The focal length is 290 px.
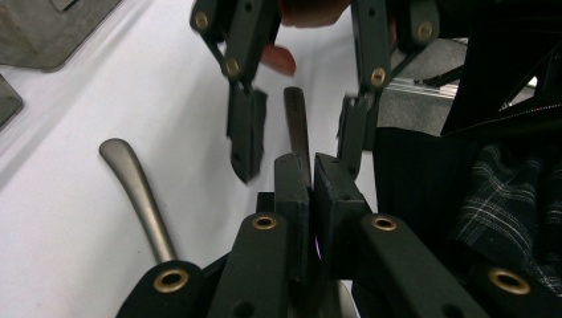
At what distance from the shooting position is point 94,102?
221 mm

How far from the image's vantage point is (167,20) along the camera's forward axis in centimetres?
29.5

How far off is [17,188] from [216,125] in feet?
0.420

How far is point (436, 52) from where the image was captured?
1.290 metres

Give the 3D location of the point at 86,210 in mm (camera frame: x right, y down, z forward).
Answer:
(-116, 30, 170)

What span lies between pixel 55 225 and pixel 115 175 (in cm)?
4.2

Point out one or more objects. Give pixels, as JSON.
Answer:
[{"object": "slim metal utensil", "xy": [296, 119]}]

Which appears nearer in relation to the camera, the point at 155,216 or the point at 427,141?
the point at 155,216

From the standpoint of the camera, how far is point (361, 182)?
0.634 ft

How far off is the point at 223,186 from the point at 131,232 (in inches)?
2.31

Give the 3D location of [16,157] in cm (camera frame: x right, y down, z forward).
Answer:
(-17.4, -0.1, 18.8)

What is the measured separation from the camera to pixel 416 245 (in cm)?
6.2

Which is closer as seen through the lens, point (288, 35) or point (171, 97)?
point (171, 97)

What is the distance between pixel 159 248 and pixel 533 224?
0.887 feet

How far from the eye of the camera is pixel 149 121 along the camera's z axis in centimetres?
21.4

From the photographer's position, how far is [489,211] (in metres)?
0.225

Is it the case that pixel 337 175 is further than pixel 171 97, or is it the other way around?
pixel 171 97

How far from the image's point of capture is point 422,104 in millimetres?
1084
